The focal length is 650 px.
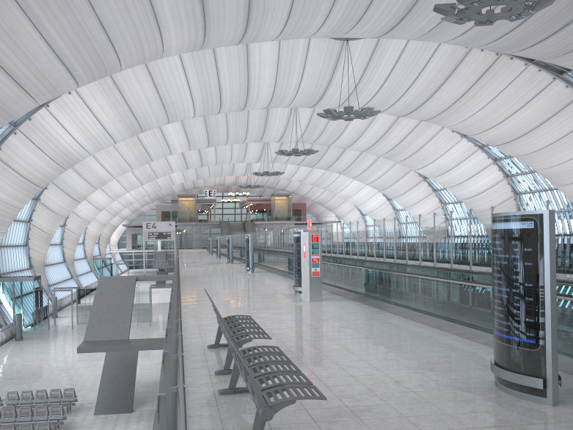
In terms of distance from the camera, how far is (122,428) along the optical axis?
74.5ft

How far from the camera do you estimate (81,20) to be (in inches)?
999

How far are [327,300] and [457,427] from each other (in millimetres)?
11534

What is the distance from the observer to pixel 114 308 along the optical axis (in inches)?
1061

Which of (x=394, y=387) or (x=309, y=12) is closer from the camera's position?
(x=394, y=387)

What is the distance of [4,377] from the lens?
104 feet

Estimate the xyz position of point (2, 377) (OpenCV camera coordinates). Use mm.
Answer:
(-14112, 8075, 31804)

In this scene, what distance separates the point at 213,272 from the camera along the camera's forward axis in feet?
107

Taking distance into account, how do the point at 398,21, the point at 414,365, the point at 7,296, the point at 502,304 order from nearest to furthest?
the point at 502,304, the point at 414,365, the point at 398,21, the point at 7,296

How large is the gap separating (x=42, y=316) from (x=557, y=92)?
40933mm

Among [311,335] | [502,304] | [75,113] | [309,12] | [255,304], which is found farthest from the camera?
[75,113]

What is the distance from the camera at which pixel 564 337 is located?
7.92 meters

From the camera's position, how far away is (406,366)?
822 centimetres

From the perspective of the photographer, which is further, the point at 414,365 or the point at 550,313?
the point at 414,365

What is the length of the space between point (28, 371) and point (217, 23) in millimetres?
19940

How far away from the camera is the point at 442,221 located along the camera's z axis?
50.2 feet

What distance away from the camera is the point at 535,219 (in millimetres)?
6367

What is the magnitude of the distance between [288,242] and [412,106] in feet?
62.0

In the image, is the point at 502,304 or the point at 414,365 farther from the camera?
the point at 414,365

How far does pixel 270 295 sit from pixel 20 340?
31.1 m

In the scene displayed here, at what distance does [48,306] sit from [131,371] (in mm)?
24423

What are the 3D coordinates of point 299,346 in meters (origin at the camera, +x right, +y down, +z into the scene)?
(0.20, 2.01, 9.87)

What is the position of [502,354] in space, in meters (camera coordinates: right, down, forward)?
(2.26, 1.47, 6.81)
